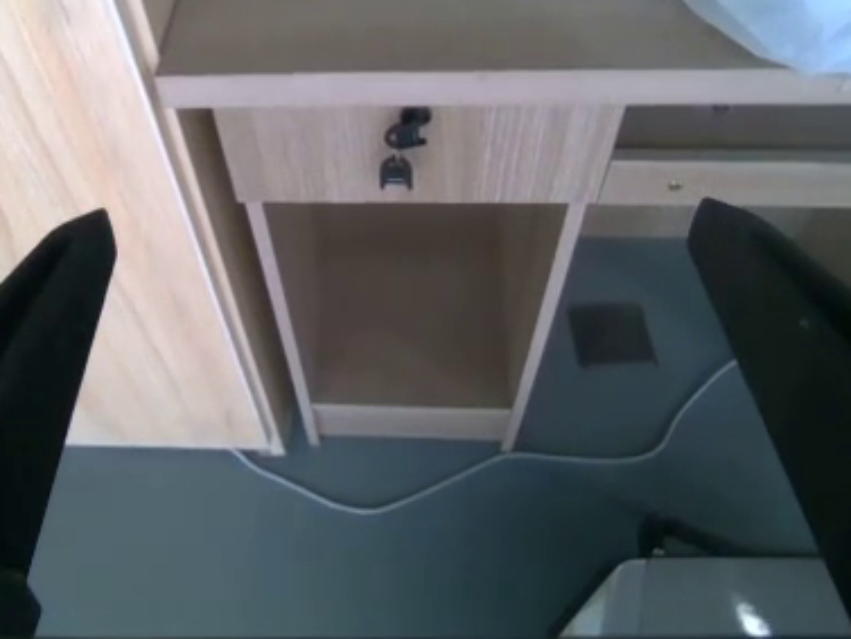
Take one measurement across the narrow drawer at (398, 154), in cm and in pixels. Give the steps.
Physical size ≈ 29.5 cm
Edges: (226, 154), (608, 154)
Size in pixels = 608 - 226 = 382 px
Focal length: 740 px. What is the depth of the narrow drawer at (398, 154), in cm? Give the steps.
Depth = focal length · physical size / size in pixels = 740 · 29.5 / 382 = 57.1 cm
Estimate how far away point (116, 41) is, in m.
0.468
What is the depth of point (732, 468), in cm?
103.4
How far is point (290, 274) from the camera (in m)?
0.778
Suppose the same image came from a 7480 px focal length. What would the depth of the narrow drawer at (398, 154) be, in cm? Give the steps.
Depth = focal length · physical size / size in pixels = 7480 · 29.5 / 382 = 577.6 cm
